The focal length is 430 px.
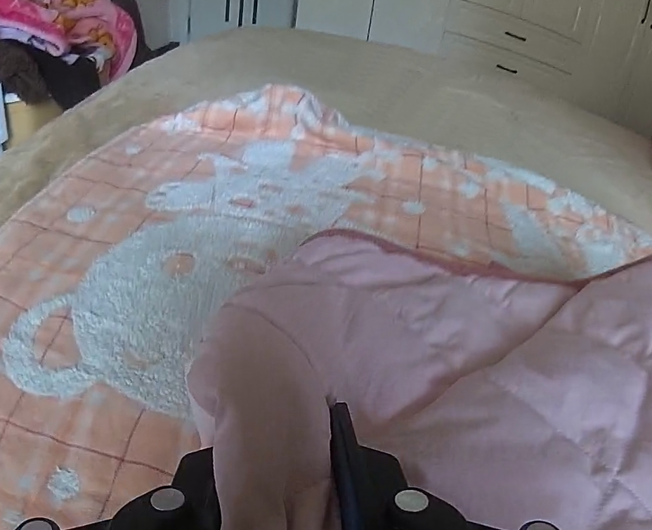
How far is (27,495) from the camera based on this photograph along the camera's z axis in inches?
5.96

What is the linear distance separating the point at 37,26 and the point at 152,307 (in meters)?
1.385

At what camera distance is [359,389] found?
0.579 ft

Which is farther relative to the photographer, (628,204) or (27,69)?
(27,69)

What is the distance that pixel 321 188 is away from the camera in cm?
42.6

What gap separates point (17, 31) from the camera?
0.962m

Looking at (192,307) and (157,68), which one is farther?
(157,68)

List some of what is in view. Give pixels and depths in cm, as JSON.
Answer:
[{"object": "orange blanket", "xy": [21, 317], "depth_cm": 23.1}]

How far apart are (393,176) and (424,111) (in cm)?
33.0

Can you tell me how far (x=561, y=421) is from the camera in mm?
172

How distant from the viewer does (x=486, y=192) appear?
1.554ft

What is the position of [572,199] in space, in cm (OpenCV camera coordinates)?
(33.2, -9.6, 51.3)

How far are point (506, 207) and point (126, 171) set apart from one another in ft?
1.340

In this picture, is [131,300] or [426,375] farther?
[131,300]

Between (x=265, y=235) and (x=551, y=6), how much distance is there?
8.104 feet

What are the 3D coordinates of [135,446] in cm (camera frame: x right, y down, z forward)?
(-9.6, 9.1, 19.0)

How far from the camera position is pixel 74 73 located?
1.162m

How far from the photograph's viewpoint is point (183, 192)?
0.373 metres
